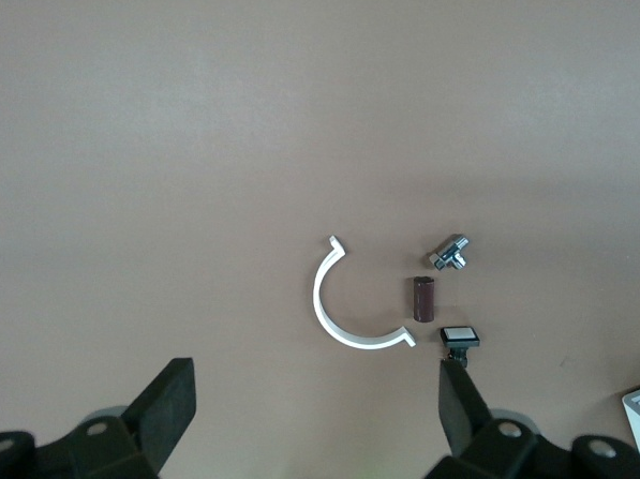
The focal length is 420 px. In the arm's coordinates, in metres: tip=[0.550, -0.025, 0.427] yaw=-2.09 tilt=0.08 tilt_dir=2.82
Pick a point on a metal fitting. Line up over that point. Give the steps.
Metal fitting: pixel (448, 256)
Spot straight below the gripper: (331, 221)
Gap right in the image ≈ 0.164 m
Gap up in the image ≈ -0.050 m
Image right, in the arm's axes = (cos(yaw), sin(yaw)) = (cos(-2.09), sin(-2.09)) = (-0.496, -0.868)
Image up, in the arm's axes = (-sin(yaw), cos(yaw)) = (0.868, -0.496)
Move = gap right * image right + gap up * image up = 0.164 * (-0.496, -0.868) + (-0.050) * (0.868, -0.496) = (-0.125, -0.118) m
Goal = tip + move = (0.550, -0.025) + (-0.125, -0.118) = (0.425, -0.143) m
Distance to move = sqrt((-0.125)^2 + (-0.118)^2) = 0.172 m
Lined up to begin with (within 0.02 m)? 0.172 >= 0.02, so no
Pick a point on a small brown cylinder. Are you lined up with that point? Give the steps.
Small brown cylinder: pixel (423, 285)
Spot straight below the gripper: (331, 221)
Gap right in the image ≈ 0.127 m
Gap up in the image ≈ -0.090 m
Image right, in the arm's axes = (cos(yaw), sin(yaw)) = (cos(-2.09), sin(-2.09)) = (-0.496, -0.868)
Image up, in the arm's axes = (-sin(yaw), cos(yaw)) = (0.868, -0.496)
Move = gap right * image right + gap up * image up = 0.127 * (-0.496, -0.868) + (-0.090) * (0.868, -0.496) = (-0.141, -0.066) m
Goal = tip + move = (0.550, -0.025) + (-0.141, -0.066) = (0.409, -0.091) m
Distance to move = sqrt((-0.141)^2 + (-0.066)^2) = 0.156 m
Lined up (within 0.02 m)? 0.156 >= 0.02, so no
